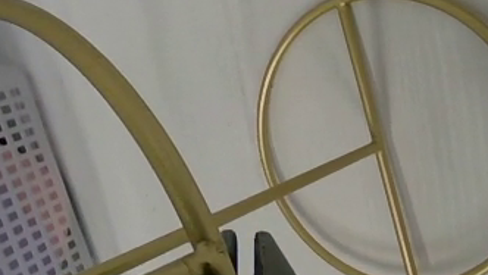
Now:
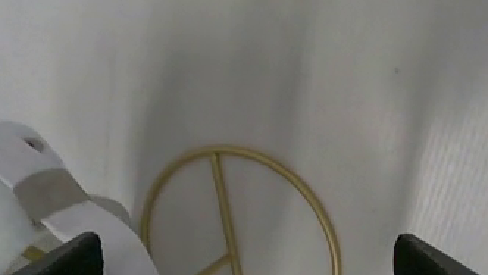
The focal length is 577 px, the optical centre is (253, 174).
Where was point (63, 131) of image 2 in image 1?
[193, 104]
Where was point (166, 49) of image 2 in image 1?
out of view
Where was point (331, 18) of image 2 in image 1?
out of view
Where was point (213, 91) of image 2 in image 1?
out of view
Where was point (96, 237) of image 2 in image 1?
on the gripper
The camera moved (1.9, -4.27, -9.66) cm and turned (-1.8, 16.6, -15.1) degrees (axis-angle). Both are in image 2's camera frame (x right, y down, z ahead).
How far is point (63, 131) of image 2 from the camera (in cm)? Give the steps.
Match in image 1: (193, 104)
Lens distortion: small
Corrected for the turn = (193, 104) rotated by (1.8, -16.6, 15.1) degrees = (40, 43)
Parallax in y = 43 - 131 = -88 px
Pixels from centre = 43 - 174 = -131 px
Depth = (focal length × move down - pixels from centre × move ahead) / parallax = (577 × (-4.27) - (-131) × (-9.66)) / (-88) = (-2463.79 - 1265.46) / (-88) = -3729.25 / (-88) = 42.4 cm
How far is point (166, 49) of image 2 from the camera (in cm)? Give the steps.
Match in image 1: out of view, so can't triangulate
Depth by eye ≈ 36.4 cm
